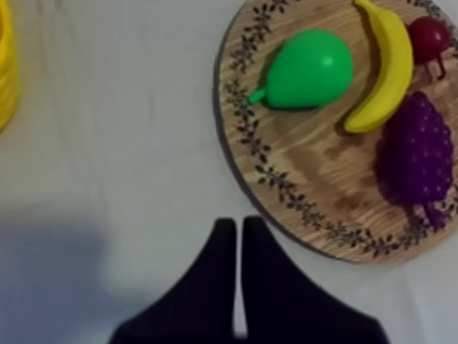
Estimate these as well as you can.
If the camera pans left, will the green rounded toy pear located at <310, 75> drift toward the middle of the frame?
Answer: No.
Turning the picture 90 degrees anticlockwise into portrait, which half would hold the green rounded toy pear located at <310, 75>, the bottom or top?
Answer: Top.
